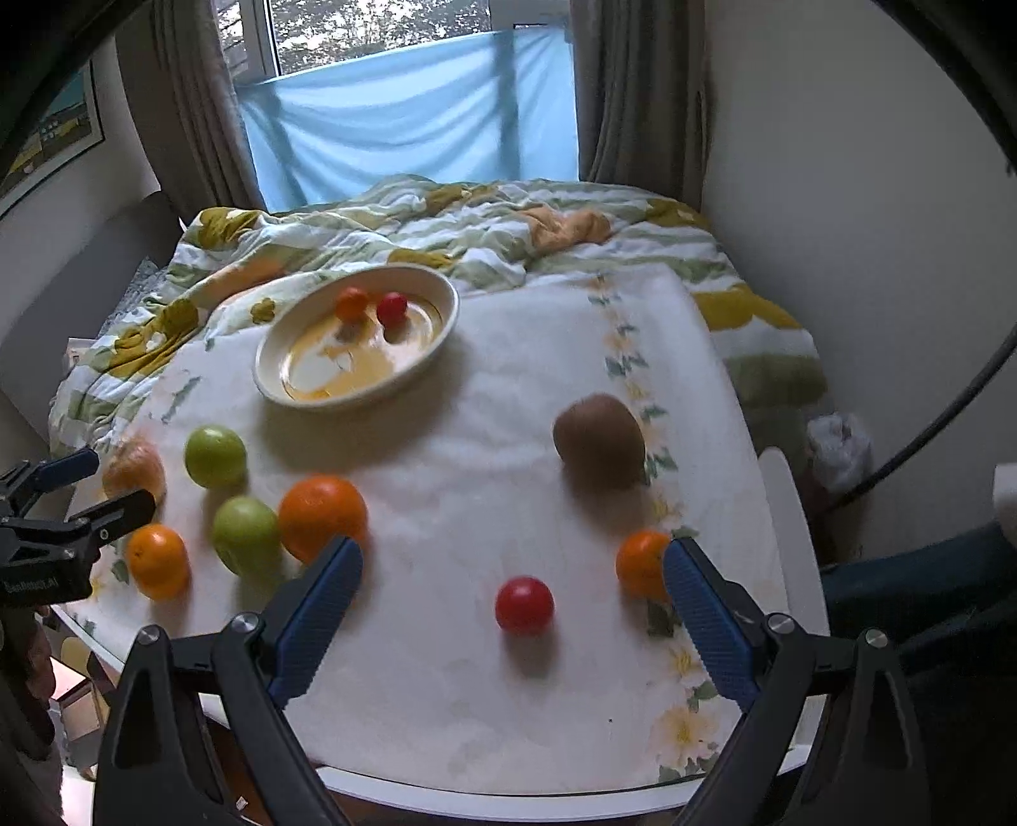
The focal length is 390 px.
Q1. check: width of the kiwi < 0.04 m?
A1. no

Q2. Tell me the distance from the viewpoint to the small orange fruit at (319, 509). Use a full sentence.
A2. Along the camera's viewing axis, the small orange fruit at (319, 509) is 0.199 m out.

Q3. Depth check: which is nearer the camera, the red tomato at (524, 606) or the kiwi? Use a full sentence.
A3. For the red tomato at (524, 606) versus the kiwi, closer to the camera is the red tomato.

